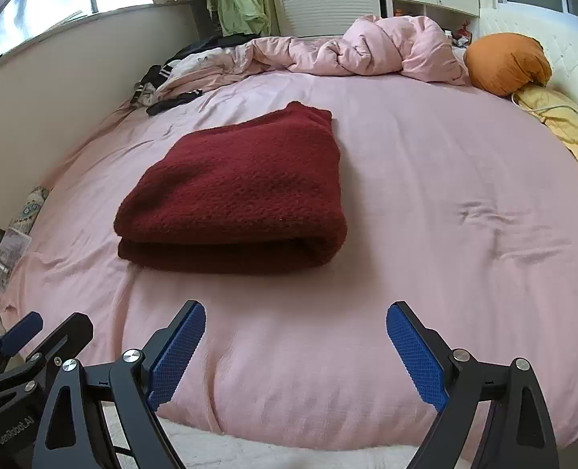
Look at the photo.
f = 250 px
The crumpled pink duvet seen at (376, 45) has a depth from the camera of 59.5 centimetres.
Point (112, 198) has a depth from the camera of 34.9 centimetres.
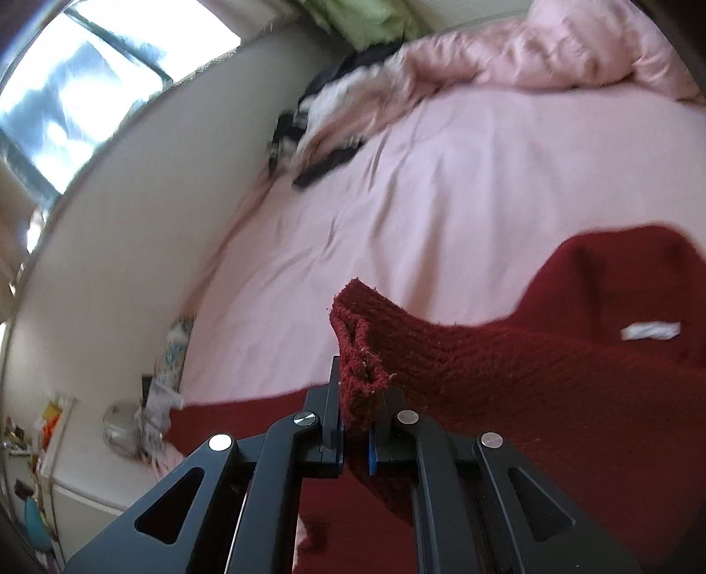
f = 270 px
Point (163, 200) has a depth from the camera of 62.1 centimetres.
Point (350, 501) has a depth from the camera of 17.8 centimetres.
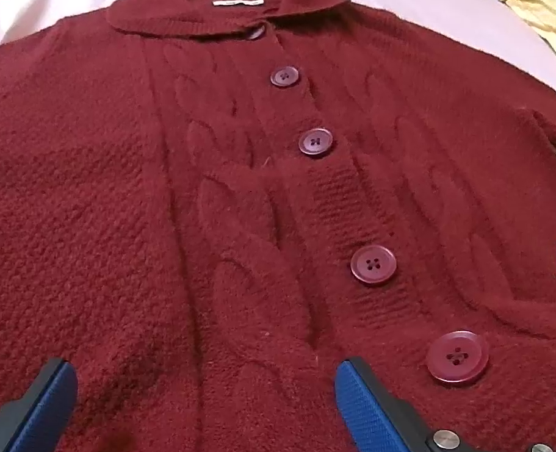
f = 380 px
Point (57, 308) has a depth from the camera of 13.9 centimetres.
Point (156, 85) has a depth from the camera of 25.2 centimetres.
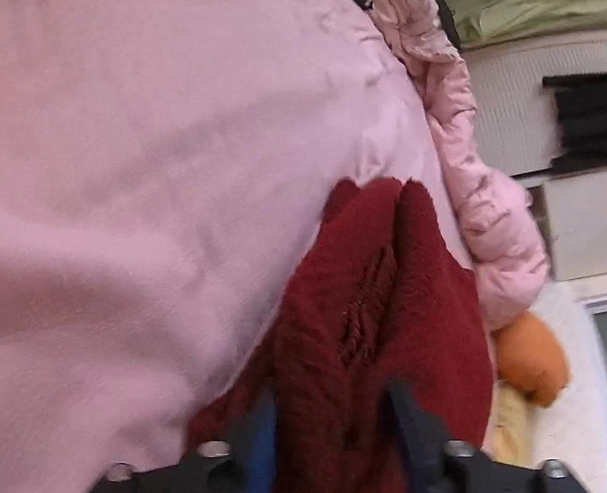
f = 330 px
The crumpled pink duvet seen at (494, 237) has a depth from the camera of 75.7 centimetres.
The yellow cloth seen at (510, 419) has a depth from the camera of 78.0 centimetres.
